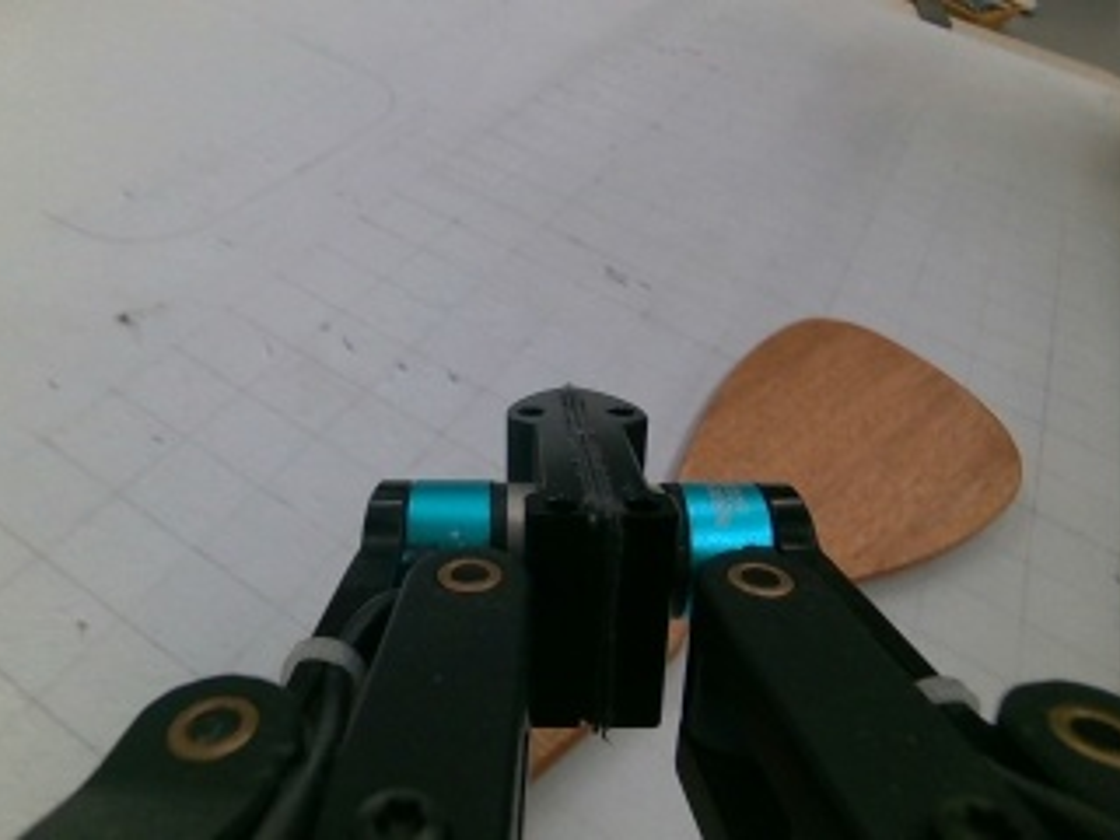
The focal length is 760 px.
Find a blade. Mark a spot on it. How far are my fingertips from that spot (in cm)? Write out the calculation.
Where the fingertips would meet: at (562, 470), depth ≈ 11.4 cm
Blade: at (859, 449), depth ≈ 20.4 cm
Ahead = object depth - fingertip depth = 20.4 - 11.4 = 9.0 cm
Right of the fingertips ≈ 8.8 cm
Down from the fingertips ≈ 0.1 cm
Total distance = √(ahead² + right² + down²) = √(9.0² + 8.8² + 0.1²) = 12.6 cm
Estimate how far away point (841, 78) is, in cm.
39.1
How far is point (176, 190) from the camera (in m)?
0.242
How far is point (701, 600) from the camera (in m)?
0.068
